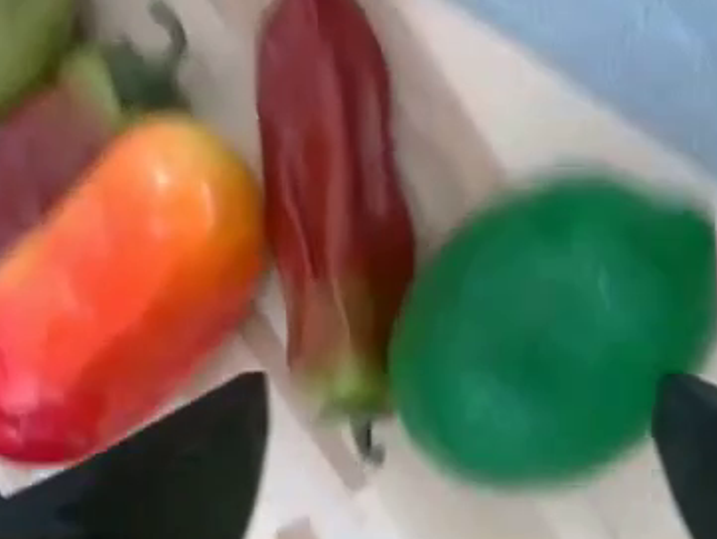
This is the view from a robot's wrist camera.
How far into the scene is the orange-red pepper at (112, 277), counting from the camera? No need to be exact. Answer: 0.18 meters
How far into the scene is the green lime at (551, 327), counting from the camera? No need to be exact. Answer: 0.12 meters
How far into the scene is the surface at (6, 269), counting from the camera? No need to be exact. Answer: 0.19 meters
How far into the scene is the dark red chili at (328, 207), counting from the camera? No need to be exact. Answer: 0.17 meters
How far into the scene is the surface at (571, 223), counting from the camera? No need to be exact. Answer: 0.13 meters
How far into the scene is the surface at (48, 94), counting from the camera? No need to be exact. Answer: 0.20 meters
